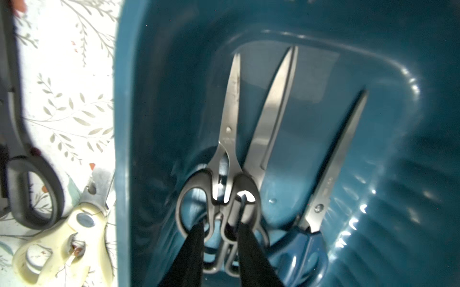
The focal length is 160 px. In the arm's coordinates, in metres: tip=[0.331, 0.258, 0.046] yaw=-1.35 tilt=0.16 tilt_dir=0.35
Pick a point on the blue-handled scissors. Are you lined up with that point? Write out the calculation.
Blue-handled scissors: pixel (302, 242)
Going straight down, the gripper lands at: (224, 225)
Error right in the picture ≈ 0.065 m
Error up in the picture ≈ -0.037 m
Picture right, in the arm's axes = (cos(yaw), sin(yaw)) = (cos(-1.35), sin(-1.35)) = (0.219, -0.976)
Picture up, in the arm's axes = (-sin(yaw), cos(yaw)) = (0.976, 0.219)
Move = error right · picture right + error up · picture up = 0.065 · (0.219, -0.976) + (-0.037) · (0.976, 0.219) = (-0.022, -0.072) m
Target = tip + move = (0.331, 0.258) + (-0.022, -0.072) = (0.309, 0.186) m
Distance to move = √((-0.022)² + (-0.072)²) = 0.075 m
Lined up (within 0.02 m)? 0.075 ≥ 0.02, so no
